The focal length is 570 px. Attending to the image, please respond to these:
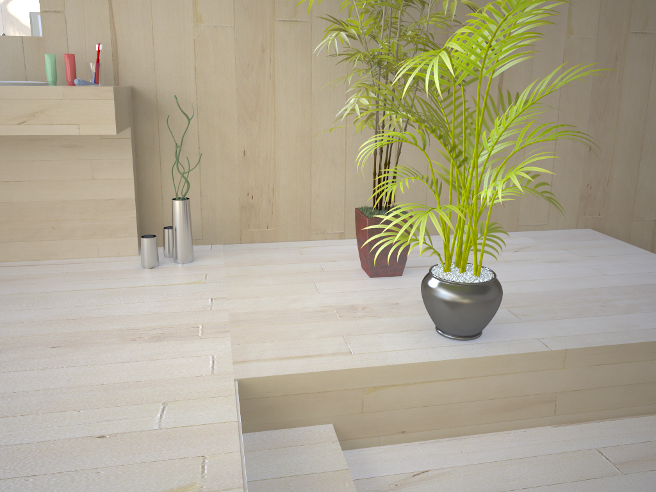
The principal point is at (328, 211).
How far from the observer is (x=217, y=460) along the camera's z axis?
122cm

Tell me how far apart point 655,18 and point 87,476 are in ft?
11.0

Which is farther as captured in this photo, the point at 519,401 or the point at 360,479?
the point at 519,401

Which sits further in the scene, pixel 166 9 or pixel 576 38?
pixel 576 38

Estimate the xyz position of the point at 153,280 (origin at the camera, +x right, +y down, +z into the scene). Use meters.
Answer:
(-0.71, 0.28, 2.32)

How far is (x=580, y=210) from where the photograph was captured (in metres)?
3.23

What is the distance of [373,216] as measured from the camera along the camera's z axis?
7.58ft

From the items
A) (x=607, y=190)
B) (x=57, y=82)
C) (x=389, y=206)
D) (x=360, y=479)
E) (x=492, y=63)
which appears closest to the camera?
(x=360, y=479)

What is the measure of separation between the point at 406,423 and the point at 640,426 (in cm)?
78

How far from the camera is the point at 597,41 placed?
9.91 feet

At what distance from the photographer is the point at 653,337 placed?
6.06 feet

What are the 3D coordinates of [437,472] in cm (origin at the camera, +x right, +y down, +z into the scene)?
(31, 73, 159)

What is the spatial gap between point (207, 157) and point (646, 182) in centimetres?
248

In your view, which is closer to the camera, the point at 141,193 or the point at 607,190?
the point at 141,193

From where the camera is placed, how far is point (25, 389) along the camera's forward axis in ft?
4.89

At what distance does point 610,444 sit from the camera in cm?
172

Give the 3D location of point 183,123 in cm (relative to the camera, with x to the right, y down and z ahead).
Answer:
(-68, -42, 269)

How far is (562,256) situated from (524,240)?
29cm

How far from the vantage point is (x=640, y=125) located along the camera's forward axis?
3185 millimetres

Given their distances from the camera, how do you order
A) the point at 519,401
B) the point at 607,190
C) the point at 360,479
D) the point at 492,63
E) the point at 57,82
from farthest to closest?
the point at 607,190 > the point at 492,63 > the point at 57,82 > the point at 519,401 > the point at 360,479

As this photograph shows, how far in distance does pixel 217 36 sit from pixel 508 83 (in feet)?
4.94

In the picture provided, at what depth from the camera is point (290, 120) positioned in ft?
9.14

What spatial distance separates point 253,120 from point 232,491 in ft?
6.27
